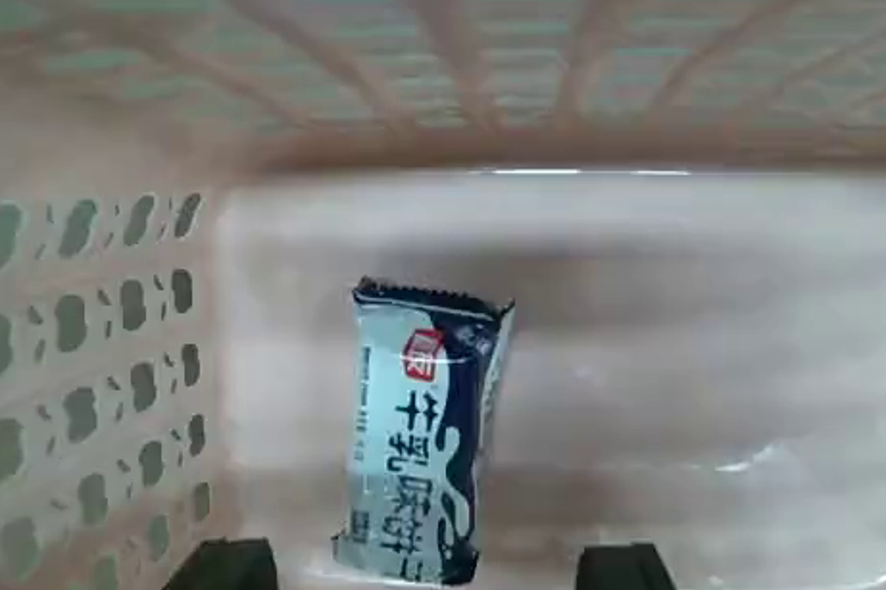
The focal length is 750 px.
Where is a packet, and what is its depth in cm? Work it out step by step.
Pixel: (421, 435)
Endpoints: (394, 577), (434, 290)
Size in pixels = √((434 - 394)² + (577 - 290)²) = 290 px
Actual size ≈ 8.9 cm
Distance = focal length · actual size / size in pixels = 750 · 8.9 / 290 = 23.0 cm
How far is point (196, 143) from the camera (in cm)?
18.8
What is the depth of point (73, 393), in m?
0.17
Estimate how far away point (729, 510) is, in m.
0.24
